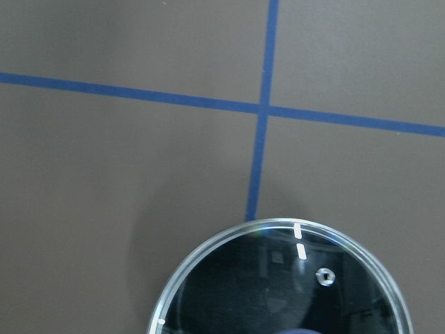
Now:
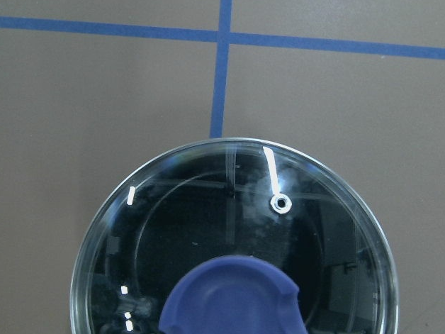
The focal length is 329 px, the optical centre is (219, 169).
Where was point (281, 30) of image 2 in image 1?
[313, 106]
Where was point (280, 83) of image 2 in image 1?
[311, 152]
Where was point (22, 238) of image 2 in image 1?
[79, 279]
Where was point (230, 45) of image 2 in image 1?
[269, 117]
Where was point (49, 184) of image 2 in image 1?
[106, 231]
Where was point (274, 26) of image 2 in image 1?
[307, 102]
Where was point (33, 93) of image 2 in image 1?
[95, 151]
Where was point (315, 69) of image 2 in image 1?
[341, 141]
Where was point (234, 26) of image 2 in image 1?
[273, 100]
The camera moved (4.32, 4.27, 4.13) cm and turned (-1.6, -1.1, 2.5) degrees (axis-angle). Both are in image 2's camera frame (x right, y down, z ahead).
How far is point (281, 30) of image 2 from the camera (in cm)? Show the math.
Same point in image 1: (313, 106)
Lens distortion: small
Corrected for the turn = (313, 106) rotated by (1.6, 1.1, -2.5) degrees = (317, 92)
Shift in y = 92 − 30 = 62 px
Pixels from centre = 92 − 169 = -77 px
Depth = (focal length × move down − pixels from centre × move ahead) ÷ shift = (329 × 4.27 − (-77) × 4.13) ÷ 62 = (1404.83 − (-318.01)) ÷ 62 = 1722.84 ÷ 62 = 27.8 cm
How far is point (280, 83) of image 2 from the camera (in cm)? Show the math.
Same point in image 1: (311, 152)
Lens distortion: small
Corrected for the turn = (311, 152) rotated by (1.6, 1.1, -2.5) degrees = (317, 138)
Shift in y = 138 − 83 = 55 px
Pixels from centre = 138 − 169 = -31 px
Depth = (focal length × move down − pixels from centre × move ahead) ÷ shift = (329 × 4.27 − (-31) × 4.13) ÷ 55 = (1404.83 − (-128.03)) ÷ 55 = 1532.86 ÷ 55 = 27.9 cm
